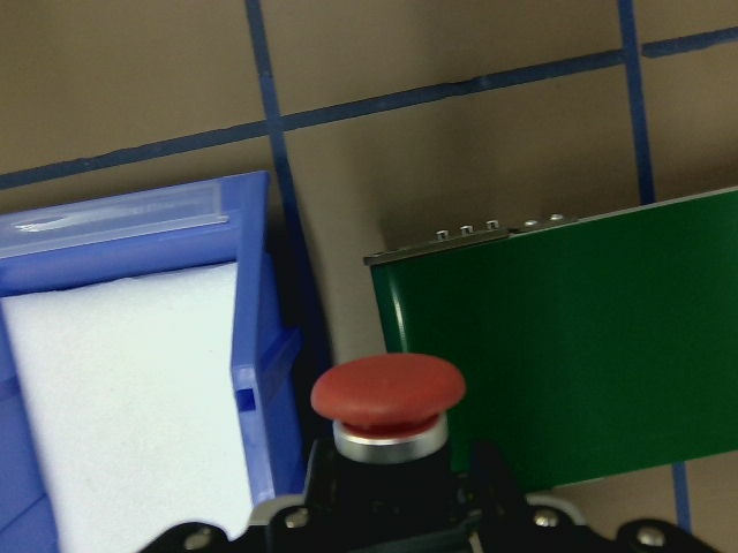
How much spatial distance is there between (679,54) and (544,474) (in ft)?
0.94

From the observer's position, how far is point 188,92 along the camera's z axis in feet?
1.18

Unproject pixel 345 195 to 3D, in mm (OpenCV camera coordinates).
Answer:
(-18, -57, 367)

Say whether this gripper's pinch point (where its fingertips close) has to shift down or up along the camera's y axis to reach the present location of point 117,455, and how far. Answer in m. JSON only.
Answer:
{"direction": "down", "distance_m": 0.061}

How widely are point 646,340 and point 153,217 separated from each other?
0.29 metres

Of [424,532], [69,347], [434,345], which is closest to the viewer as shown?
[424,532]

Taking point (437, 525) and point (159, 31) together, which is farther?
point (159, 31)

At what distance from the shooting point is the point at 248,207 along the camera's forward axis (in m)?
0.30

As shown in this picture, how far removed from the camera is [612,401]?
31.1 centimetres

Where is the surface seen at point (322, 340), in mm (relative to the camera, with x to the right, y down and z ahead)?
(-35, 44, 379)

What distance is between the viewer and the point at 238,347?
24.4 centimetres

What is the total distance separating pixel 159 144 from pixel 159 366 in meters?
0.15

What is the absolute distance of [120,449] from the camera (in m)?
0.36

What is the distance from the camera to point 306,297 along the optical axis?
37.5cm

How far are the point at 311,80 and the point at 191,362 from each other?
203 millimetres

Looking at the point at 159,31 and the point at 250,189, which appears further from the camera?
the point at 159,31

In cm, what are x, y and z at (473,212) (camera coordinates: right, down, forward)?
(7.0, -4.6, 36.7)

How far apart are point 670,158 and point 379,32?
21.3 cm

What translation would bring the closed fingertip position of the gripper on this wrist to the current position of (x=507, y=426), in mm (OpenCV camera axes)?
(67, 29, 153)

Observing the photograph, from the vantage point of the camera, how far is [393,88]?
35.8 cm

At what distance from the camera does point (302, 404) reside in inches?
15.12

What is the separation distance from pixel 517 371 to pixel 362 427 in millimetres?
193

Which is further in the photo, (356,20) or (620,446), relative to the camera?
(356,20)

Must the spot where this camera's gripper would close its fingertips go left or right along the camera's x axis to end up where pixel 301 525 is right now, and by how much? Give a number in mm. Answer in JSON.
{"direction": "left", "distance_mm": 27}

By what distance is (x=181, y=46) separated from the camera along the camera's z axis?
35.5 centimetres

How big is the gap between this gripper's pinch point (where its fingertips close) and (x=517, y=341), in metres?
0.17

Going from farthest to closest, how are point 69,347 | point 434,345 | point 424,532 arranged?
point 69,347 > point 434,345 > point 424,532
